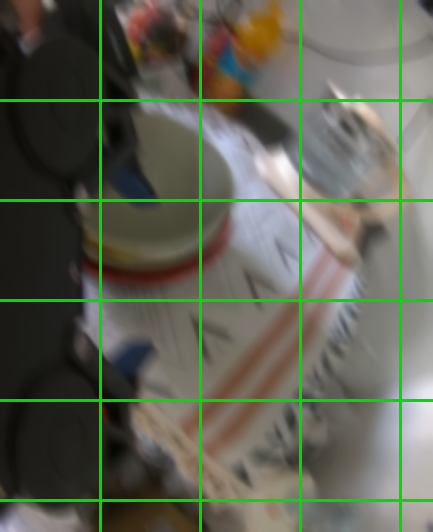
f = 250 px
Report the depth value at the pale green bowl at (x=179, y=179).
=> 7.5 in
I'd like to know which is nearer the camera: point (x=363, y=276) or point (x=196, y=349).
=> point (x=196, y=349)
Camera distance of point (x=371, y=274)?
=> 21.3 in
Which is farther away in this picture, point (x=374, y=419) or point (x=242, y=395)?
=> point (x=374, y=419)
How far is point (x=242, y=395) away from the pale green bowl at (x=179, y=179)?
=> 8.2 in
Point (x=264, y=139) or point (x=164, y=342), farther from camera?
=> point (x=264, y=139)
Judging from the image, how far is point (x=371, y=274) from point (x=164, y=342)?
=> 21.8 in
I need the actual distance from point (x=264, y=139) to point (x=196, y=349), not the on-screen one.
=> 17.0 in
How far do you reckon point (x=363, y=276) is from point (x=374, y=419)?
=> 25.1 in
